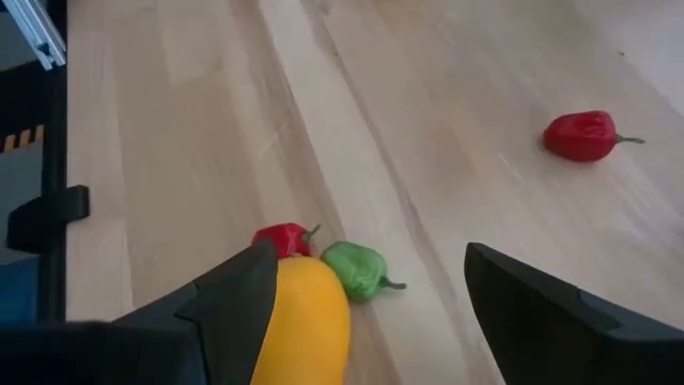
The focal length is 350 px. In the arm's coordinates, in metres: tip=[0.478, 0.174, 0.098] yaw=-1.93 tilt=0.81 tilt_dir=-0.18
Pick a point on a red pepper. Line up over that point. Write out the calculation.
Red pepper: at (583, 138)
Going straight down, the gripper lands at: (395, 299)
Offset right in the picture ≈ 0.118 m
Offset up in the picture ≈ 0.088 m
Picture right, in the arm's axes = (cos(yaw), sin(yaw)) = (cos(-1.93), sin(-1.93)) = (-0.352, -0.936)
Picture up, in the arm's axes = (-sin(yaw), cos(yaw)) = (0.936, -0.352)
Move = offset right × picture right + offset up × picture up = 0.118 × (-0.352, -0.936) + 0.088 × (0.936, -0.352) = (0.041, -0.141) m
Goal = tip + move = (0.478, 0.174) + (0.041, -0.141) = (0.519, 0.033) m
Distance to move = √(0.041² + (-0.141)²) = 0.147 m
Already lined up (within 0.02 m)? 0.147 ≥ 0.02, so no
